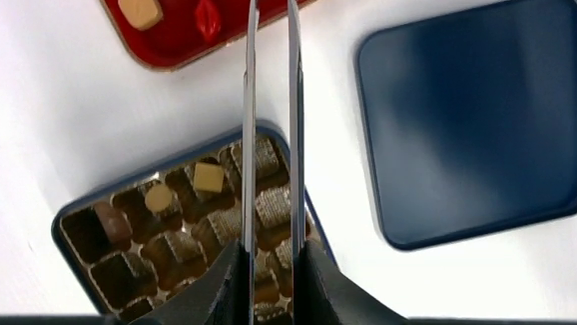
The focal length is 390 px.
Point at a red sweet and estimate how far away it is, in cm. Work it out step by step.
Location: (206, 14)
Edge pixels: (196, 19), (221, 19)
Apparent size = 221 − 196 = 25 px
Real size ≈ 1.8 cm
Depth = focal length × real size / apparent size = 390 × 1.8 / 25 = 28.1 cm
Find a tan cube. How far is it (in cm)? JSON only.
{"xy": [139, 5], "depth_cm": 28.0}
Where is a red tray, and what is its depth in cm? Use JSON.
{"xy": [168, 45], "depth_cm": 29.9}
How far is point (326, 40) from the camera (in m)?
0.303
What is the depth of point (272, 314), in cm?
33.5
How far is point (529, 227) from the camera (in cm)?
35.2
